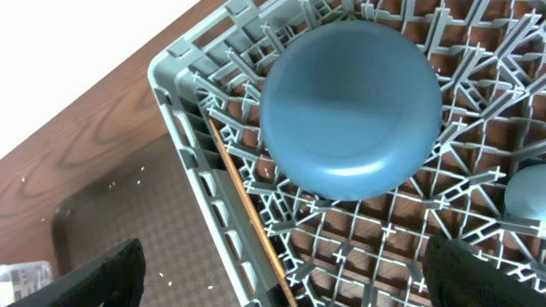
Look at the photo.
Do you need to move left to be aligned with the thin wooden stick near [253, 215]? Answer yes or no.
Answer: Yes.
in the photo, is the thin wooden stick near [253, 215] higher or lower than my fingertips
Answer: Higher.
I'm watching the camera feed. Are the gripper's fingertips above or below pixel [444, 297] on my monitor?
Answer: Above.
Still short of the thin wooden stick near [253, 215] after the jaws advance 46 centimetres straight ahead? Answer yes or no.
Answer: No.
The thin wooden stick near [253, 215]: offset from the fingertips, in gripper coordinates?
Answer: 4.3 centimetres to the left; 16.0 centimetres down; 24.3 centimetres forward.
